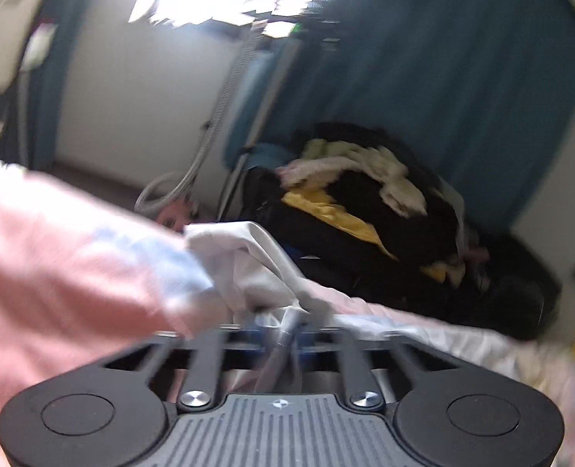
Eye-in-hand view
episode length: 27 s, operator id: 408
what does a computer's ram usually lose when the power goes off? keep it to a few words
the data stored in it
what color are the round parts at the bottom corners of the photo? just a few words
black
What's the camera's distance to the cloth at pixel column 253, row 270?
167 mm
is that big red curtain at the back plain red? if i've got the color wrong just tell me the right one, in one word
blue
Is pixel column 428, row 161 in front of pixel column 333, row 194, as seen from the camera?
no
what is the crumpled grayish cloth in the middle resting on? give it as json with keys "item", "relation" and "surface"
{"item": "crumpled grayish cloth", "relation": "on", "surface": "pink and blue bedspread"}
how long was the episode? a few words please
27 seconds
